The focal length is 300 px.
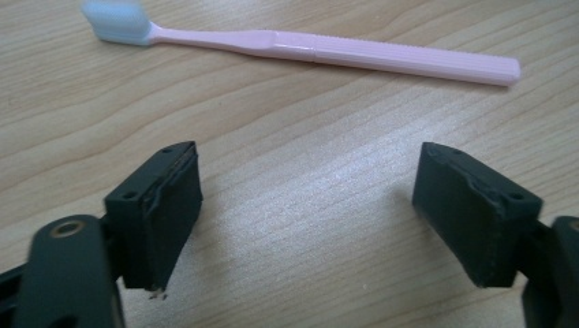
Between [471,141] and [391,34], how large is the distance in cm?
6.1

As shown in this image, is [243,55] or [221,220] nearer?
[221,220]

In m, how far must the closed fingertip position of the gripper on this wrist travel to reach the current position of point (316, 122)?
0.020

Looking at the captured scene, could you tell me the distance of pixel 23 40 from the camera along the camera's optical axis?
14.0 cm

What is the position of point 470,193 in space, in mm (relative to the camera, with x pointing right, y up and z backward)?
(44, -7, -71)

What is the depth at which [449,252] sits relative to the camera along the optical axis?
98mm

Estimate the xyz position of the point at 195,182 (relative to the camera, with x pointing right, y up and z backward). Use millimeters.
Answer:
(-29, -6, -91)

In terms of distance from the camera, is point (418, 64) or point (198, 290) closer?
point (198, 290)

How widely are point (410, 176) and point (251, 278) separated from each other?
0.067 m

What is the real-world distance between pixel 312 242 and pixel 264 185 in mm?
27

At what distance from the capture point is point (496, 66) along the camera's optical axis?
12.3 cm

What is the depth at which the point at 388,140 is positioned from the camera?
11.6 cm

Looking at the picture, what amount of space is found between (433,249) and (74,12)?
193 millimetres

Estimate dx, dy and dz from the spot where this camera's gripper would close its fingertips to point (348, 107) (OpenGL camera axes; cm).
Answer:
(1.4, 2.5, -1.0)

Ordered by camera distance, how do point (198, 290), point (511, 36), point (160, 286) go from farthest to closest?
point (511, 36), point (198, 290), point (160, 286)

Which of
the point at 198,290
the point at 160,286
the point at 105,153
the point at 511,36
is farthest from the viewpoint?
the point at 511,36

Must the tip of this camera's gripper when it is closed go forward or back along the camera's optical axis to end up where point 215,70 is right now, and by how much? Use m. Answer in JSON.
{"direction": "forward", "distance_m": 0.019}

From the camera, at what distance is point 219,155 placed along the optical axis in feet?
0.374

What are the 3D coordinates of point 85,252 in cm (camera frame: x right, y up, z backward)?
(-3.9, -1.7, -5.7)

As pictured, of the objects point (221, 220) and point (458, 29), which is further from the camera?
point (458, 29)

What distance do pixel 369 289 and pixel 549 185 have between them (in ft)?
0.255

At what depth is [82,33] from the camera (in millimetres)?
141

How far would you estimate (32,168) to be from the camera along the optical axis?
0.371 feet

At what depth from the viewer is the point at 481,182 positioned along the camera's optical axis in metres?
0.070

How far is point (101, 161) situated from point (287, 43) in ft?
0.294

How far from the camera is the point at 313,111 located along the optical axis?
0.398ft

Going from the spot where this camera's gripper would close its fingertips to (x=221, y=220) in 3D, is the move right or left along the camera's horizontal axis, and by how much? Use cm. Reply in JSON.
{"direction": "left", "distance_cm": 3.4}
